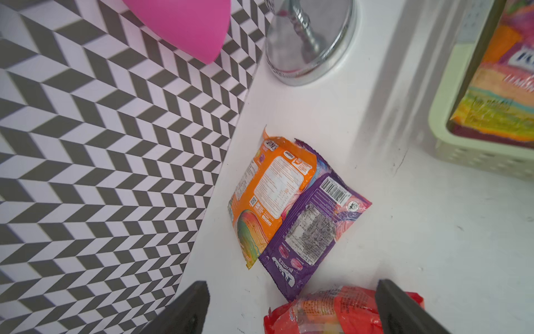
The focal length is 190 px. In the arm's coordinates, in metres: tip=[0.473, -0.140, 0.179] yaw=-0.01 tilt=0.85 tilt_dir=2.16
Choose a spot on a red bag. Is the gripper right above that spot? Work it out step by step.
Red bag: pixel (336, 311)
Going straight down, the gripper lands at: (353, 246)
Error right in the image ≈ -0.007 m
Error up in the image ≈ -0.050 m
Image right, in the arm's axes = (cos(yaw), sin(yaw)) = (cos(-0.01), sin(-0.01)) = (1.000, -0.010)
Image up, in the arm's axes = (-sin(yaw), cos(yaw)) = (0.010, 1.000)
Move = error right × image right + error up × image up = -0.007 × (1.000, -0.010) + (-0.050) × (0.010, 1.000) = (-0.007, -0.050) m
New position = tip + move = (0.473, -0.140) + (-0.007, -0.050) = (0.466, -0.190) m
Length of the move = √((-0.007)² + (-0.050)²) = 0.050 m
Lined up (within 0.02 m)? 0.050 ≥ 0.02, so no
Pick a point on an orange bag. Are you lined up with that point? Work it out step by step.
Orange bag: pixel (282, 167)
Going straight down, the gripper lands at: (353, 246)
Error right in the image ≈ -0.070 m
Error up in the image ≈ 0.090 m
Image right, in the arm's axes = (cos(yaw), sin(yaw)) = (cos(-0.01), sin(-0.01)) = (1.000, -0.010)
Image up, in the arm's axes = (-sin(yaw), cos(yaw)) = (0.010, 1.000)
Move = error right × image right + error up × image up = -0.070 × (1.000, -0.010) + 0.090 × (0.010, 1.000) = (-0.069, 0.091) m
New position = tip + move = (0.473, -0.140) + (-0.069, 0.091) = (0.404, -0.049) m
Length of the move = √((-0.069)² + 0.091²) = 0.114 m
Lined up (within 0.02 m)? 0.114 ≥ 0.02, so no
